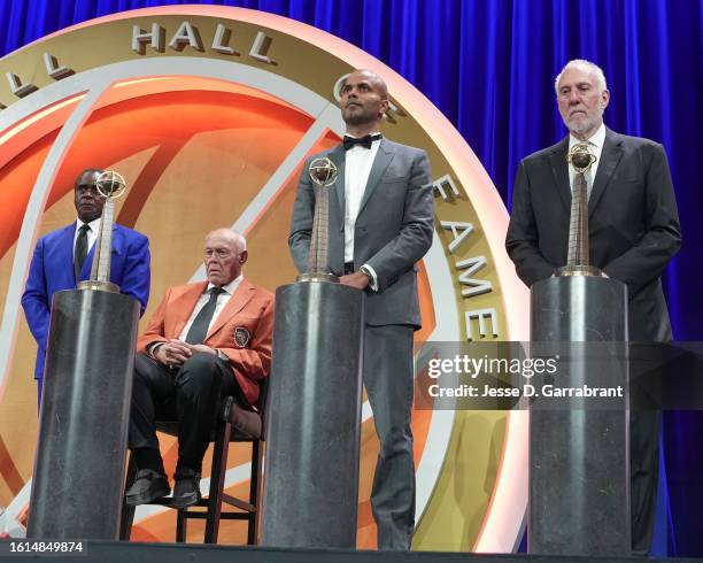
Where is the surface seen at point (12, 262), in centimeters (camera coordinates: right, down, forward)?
(-160, -9, 516)

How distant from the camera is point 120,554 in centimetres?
208

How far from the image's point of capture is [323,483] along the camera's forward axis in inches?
91.0

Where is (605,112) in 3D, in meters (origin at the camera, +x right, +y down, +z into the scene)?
(1.05, -0.70, 4.52)

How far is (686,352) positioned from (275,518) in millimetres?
998

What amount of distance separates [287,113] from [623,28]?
1526mm

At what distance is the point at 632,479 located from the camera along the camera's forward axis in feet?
8.57

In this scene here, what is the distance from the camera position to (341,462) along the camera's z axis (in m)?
2.34

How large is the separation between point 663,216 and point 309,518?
1.35 m

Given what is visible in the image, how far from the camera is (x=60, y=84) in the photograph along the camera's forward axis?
5.24 m

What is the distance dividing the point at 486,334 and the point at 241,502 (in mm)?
1215

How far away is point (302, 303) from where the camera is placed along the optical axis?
2416mm

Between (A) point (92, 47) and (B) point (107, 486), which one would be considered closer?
(B) point (107, 486)

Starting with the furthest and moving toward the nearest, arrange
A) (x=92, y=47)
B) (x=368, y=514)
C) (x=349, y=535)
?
(x=92, y=47), (x=368, y=514), (x=349, y=535)

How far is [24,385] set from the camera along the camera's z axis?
503cm

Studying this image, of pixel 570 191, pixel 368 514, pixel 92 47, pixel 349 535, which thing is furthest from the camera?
pixel 92 47

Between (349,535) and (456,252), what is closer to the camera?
(349,535)

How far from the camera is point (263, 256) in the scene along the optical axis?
495cm

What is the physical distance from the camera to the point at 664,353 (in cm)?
246

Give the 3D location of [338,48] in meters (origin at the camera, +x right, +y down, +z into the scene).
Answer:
(-0.06, -1.04, 4.91)

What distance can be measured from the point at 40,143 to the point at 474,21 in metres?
2.15

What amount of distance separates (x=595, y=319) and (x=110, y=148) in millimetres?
3427

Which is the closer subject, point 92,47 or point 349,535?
point 349,535
